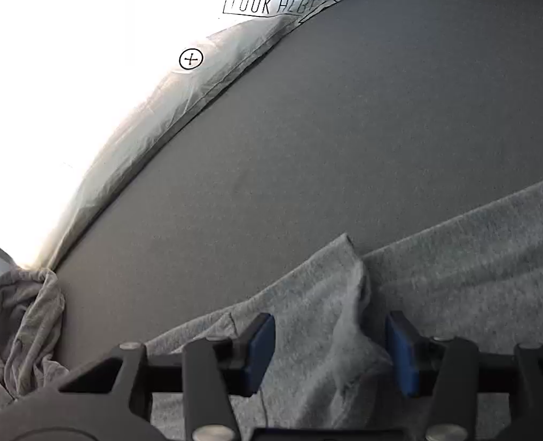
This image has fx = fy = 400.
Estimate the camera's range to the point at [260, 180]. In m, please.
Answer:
About 0.295 m from the camera.
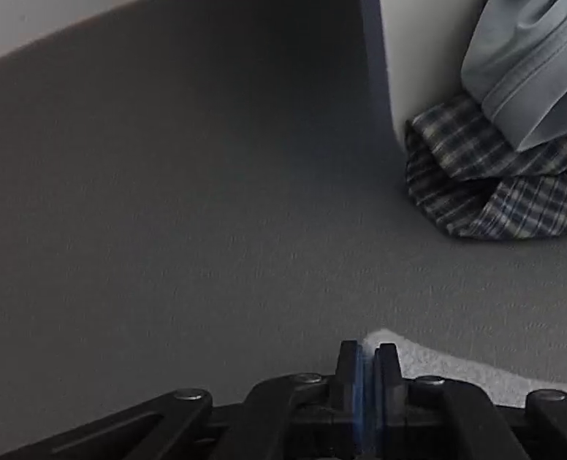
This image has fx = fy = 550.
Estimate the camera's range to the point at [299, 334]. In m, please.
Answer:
About 0.233 m from the camera.
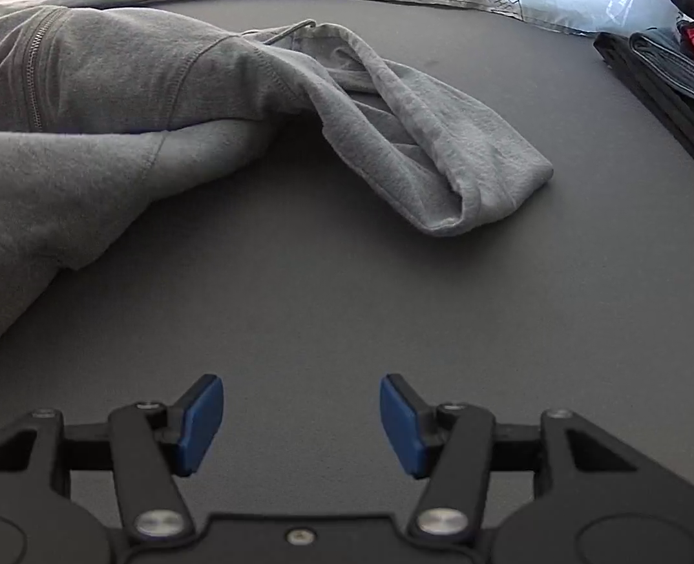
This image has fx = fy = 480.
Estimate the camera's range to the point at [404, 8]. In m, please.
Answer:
About 0.543 m from the camera.
